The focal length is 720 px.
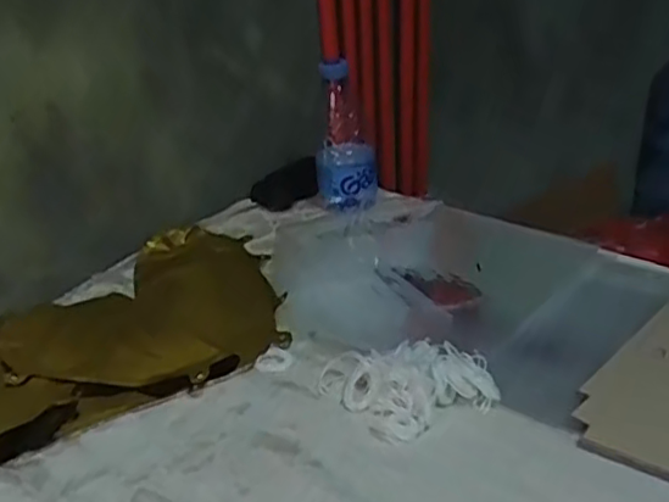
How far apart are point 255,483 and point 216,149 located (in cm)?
45.1

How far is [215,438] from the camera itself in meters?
0.497

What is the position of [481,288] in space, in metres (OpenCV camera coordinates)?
(0.127, 0.032, 0.618)

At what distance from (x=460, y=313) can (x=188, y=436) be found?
0.773 ft

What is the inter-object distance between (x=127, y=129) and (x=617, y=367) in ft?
1.608

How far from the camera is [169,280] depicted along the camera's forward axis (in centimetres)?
69.0

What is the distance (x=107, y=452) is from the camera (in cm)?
49.4

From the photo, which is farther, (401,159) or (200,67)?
(401,159)

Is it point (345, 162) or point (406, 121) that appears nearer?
point (345, 162)

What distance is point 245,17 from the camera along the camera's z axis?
2.578ft

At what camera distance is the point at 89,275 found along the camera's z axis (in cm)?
70.6

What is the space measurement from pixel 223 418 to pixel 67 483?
0.110m

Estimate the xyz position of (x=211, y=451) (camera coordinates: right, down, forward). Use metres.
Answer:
(-0.084, 0.136, 0.486)

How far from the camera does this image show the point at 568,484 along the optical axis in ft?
1.391

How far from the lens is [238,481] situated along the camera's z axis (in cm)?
46.0

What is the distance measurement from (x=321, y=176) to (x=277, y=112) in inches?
4.10

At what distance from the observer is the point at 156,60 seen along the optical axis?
0.704 m

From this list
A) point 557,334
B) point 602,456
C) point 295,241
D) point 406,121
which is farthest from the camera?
point 406,121

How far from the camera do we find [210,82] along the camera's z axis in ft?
2.583

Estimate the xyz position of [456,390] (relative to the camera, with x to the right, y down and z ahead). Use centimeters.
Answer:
(8.3, 9.6, 49.0)

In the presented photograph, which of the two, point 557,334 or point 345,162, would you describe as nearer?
point 557,334

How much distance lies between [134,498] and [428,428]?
19.5 centimetres

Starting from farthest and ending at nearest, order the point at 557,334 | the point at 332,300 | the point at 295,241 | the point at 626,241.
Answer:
the point at 626,241 > the point at 295,241 > the point at 332,300 > the point at 557,334
